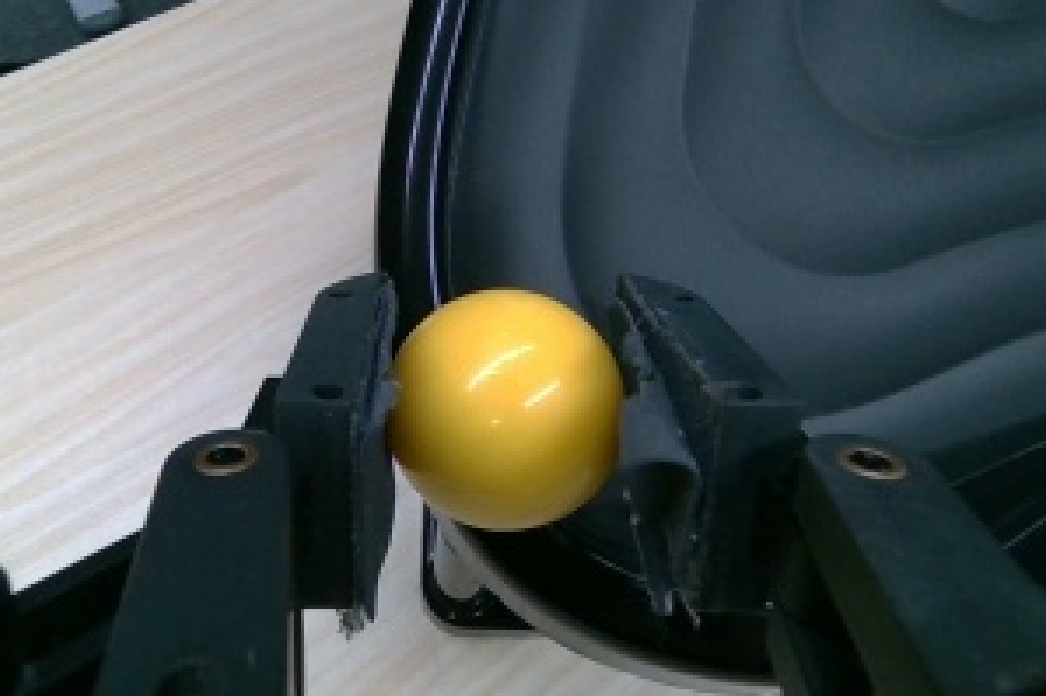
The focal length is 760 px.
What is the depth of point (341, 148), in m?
0.30
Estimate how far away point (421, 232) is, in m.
0.12
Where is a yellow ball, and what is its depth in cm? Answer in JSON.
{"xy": [505, 414], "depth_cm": 8.9}
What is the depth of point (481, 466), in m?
0.09
